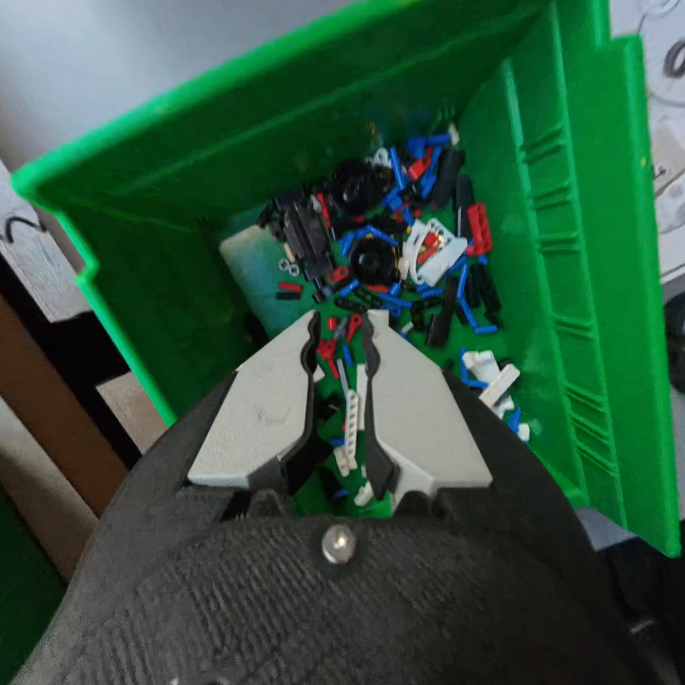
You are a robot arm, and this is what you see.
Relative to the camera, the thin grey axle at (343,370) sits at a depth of 0.220 m.
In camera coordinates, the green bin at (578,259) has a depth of 0.141 m.
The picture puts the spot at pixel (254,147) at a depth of 0.128 m.
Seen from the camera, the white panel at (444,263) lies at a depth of 0.199 m.
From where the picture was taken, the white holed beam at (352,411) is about 0.229 m away.
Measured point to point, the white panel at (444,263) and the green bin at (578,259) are 0.075 m apart.
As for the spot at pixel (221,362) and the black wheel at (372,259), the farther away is the black wheel at (372,259).
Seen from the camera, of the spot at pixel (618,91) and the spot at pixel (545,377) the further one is the spot at pixel (545,377).
